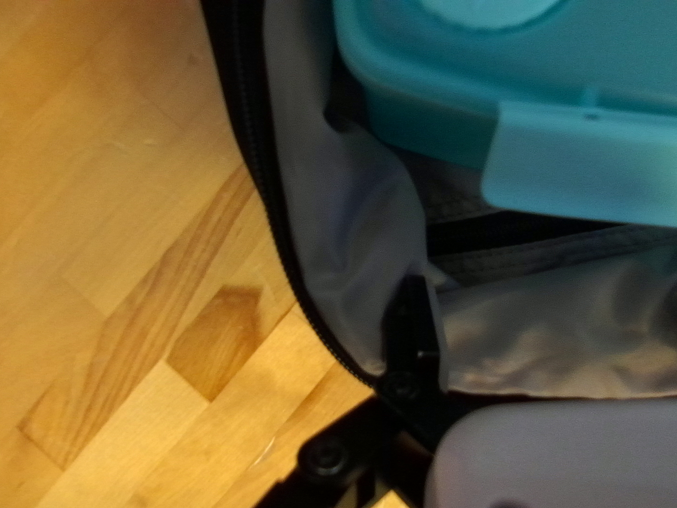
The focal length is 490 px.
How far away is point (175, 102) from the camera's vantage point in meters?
0.216

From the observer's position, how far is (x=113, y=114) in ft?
0.716

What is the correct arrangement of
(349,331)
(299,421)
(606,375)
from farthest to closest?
(299,421) > (606,375) > (349,331)

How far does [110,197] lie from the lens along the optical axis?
0.215 meters

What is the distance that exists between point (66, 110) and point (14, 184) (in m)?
0.039

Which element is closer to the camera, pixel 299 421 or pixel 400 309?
pixel 400 309

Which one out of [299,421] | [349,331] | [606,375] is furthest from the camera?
[299,421]

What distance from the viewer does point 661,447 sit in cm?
7.0

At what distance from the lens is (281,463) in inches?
7.85

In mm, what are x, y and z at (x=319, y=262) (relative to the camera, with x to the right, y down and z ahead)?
(-6, 3, 149)

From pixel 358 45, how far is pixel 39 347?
18.2 cm

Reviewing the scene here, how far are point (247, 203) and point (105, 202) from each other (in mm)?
61

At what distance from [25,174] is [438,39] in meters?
0.188

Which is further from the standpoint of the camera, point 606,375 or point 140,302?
point 140,302

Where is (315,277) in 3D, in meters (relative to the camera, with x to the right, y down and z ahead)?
(-0.007, 0.007, 0.148)

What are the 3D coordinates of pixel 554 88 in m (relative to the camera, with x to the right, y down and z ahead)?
(0.052, -0.040, 0.118)

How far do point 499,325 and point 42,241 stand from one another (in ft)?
0.625

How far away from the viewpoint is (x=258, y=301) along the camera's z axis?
0.206 m

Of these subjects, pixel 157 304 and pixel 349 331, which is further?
pixel 157 304

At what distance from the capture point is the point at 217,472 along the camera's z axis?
0.201 meters

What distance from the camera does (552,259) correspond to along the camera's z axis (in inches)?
7.27

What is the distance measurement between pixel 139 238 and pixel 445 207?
0.418ft

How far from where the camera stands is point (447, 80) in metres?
0.122
